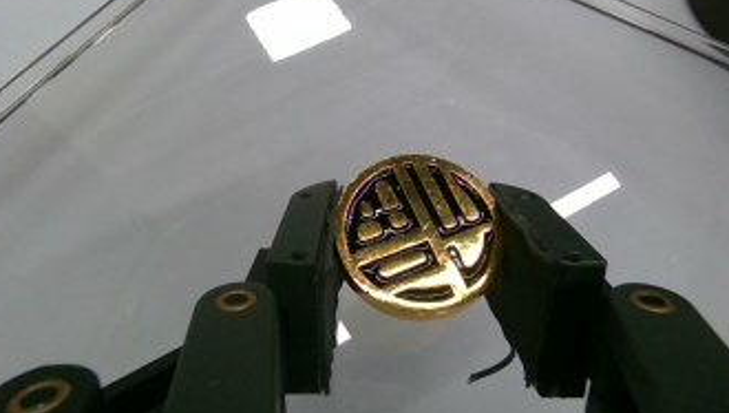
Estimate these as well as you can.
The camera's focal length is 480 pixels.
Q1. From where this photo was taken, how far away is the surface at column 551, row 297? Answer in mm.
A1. 74

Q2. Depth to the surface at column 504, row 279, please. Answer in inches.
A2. 3.5

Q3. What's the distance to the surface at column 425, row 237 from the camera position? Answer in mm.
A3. 91

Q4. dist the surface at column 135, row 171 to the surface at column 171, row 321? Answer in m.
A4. 0.053

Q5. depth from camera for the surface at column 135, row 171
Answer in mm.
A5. 163

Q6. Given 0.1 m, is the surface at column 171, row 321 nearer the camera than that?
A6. no

